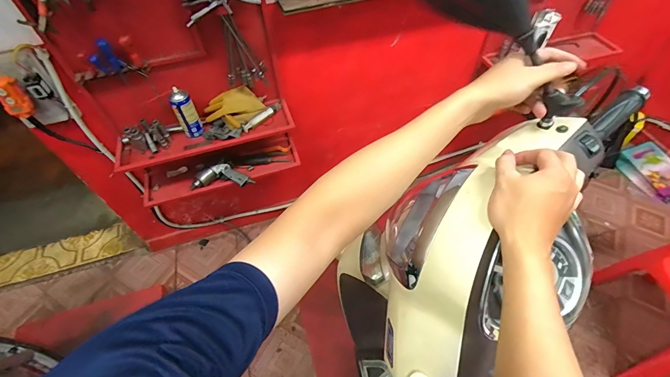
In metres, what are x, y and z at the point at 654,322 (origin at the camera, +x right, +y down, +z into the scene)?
(1.319, 0.555, 1.377)

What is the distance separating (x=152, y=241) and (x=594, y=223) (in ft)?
8.024

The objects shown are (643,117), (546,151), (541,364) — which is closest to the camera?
(541,364)

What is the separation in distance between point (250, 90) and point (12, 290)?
2.012 metres

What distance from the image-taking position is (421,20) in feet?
4.097

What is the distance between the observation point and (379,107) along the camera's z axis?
5.207 feet

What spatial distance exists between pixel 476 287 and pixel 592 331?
5.206 ft

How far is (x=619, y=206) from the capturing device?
1.796 metres

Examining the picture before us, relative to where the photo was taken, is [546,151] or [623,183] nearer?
[546,151]

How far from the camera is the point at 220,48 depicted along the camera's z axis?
1126 mm

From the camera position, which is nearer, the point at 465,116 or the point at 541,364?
the point at 541,364

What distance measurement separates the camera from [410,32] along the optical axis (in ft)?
4.263

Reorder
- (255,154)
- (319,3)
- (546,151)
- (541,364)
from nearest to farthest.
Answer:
(541,364)
(546,151)
(319,3)
(255,154)

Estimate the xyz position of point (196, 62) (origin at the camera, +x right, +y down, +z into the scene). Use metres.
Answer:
(-0.480, -0.437, 1.158)

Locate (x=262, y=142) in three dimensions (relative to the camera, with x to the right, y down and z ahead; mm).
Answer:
(-283, -182, 1305)

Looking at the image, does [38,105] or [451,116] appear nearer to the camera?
[451,116]

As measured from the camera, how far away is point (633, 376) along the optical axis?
1218mm

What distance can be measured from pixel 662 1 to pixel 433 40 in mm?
1381

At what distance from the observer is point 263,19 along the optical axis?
3.495 ft

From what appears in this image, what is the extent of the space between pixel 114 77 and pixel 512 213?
1272mm

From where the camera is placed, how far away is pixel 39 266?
201.8 centimetres

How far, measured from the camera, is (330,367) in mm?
1458

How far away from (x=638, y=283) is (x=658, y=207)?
45.7cm
